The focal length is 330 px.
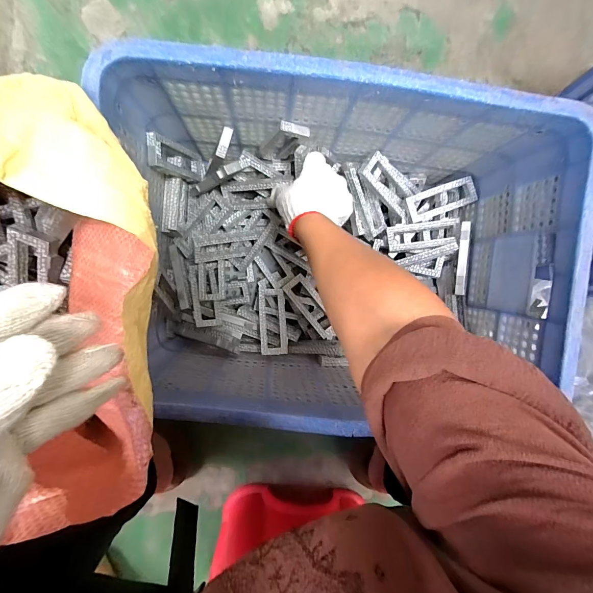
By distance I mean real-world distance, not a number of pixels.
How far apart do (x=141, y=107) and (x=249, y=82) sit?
13.8 cm

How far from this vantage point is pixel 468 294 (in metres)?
0.54

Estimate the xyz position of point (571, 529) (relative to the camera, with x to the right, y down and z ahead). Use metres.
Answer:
(0.106, 0.090, 0.129)

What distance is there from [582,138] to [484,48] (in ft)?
1.25

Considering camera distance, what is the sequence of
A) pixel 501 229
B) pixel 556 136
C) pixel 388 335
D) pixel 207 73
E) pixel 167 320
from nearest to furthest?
pixel 388 335
pixel 207 73
pixel 556 136
pixel 501 229
pixel 167 320

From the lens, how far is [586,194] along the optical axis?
34.3 centimetres

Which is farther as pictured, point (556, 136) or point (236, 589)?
point (556, 136)

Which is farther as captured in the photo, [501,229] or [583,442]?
[501,229]

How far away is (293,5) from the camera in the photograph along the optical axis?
1.883 ft

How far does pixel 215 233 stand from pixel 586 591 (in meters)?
0.51

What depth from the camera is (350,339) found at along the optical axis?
11.07 inches

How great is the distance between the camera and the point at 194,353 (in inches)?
19.99

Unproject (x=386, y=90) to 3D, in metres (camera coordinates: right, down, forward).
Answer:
(0.089, -0.206, 0.331)

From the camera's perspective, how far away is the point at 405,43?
588 mm

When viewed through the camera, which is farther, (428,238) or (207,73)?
(428,238)

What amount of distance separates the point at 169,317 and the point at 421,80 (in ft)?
1.52

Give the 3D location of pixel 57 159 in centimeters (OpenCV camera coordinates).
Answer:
(-14.8, -8.5, 20.6)

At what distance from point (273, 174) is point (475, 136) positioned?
0.894 ft

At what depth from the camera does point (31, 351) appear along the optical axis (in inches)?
5.50

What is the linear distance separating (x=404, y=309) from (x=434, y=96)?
0.23m

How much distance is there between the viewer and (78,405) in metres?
0.19

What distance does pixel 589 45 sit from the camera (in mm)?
610

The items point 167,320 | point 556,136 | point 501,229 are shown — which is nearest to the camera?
point 556,136
